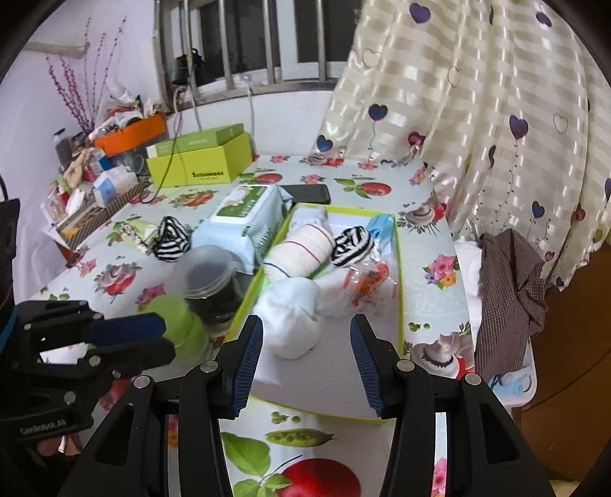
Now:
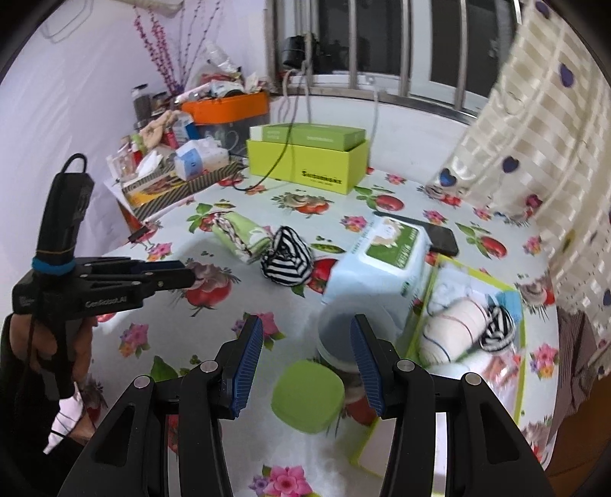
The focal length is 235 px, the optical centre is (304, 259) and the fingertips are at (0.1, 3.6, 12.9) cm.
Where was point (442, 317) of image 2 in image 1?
[278, 244]
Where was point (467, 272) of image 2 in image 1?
[324, 208]
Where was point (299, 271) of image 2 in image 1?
[181, 247]
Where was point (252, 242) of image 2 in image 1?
[146, 235]
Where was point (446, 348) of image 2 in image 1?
[282, 267]
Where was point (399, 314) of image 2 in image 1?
[244, 252]
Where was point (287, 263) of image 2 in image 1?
[171, 244]
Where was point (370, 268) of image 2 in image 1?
[218, 224]
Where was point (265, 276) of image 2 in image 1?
[158, 258]
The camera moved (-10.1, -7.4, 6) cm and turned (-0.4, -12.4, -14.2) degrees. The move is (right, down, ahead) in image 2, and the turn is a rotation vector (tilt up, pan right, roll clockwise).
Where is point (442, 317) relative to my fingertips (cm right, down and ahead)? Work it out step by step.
Match in image 1: (278, 244)
Lens distortion: too large to triangulate
Depth ≈ 19.5 cm
Right of the camera ≈ 13.3 cm
Down from the camera ≈ 5.6 cm
From the fingertips = (right, down, depth) − fingertips = (13.3, 5.6, 19.5) − (0.1, 3.6, 12.9) = (13.2, 2.0, 6.6) cm
If I closed now, would that point be between the fingertips? no
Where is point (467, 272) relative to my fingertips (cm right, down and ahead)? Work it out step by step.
Match in image 1: (324, 208)
Lens distortion: too large to triangulate
Depth ≈ 25.0 cm
Right of the camera ≈ 21.0 cm
Down from the camera ≈ 1.6 cm
From the fingertips = (right, down, depth) − fingertips = (21.0, 1.6, 25.0) − (0.1, 3.6, 12.9) = (20.9, -2.0, 12.1) cm
If I closed now, would that point be between the fingertips? no
